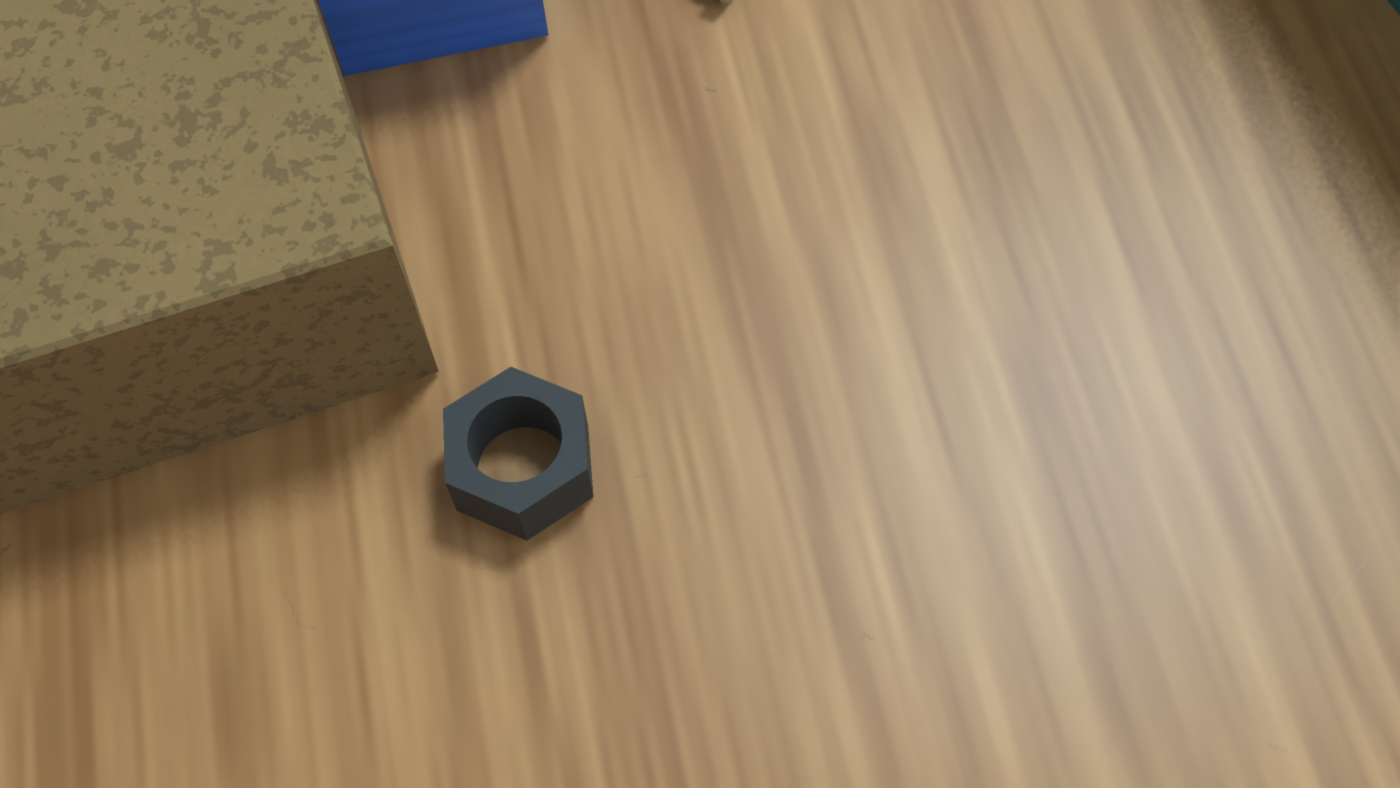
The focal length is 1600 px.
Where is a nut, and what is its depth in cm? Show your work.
Position in the image: (499, 416)
Opposite edges: (510, 367), (523, 538)
Span in the image = √((523 − 510)² + (538 − 367)²) = 171 px
True span ≈ 2.4 cm
Depth = focal length × true span ÷ span in the image = 1600 × 2.4 ÷ 171 = 22.5 cm
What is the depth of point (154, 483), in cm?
22.7
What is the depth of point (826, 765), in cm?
20.8
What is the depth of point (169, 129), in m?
0.210
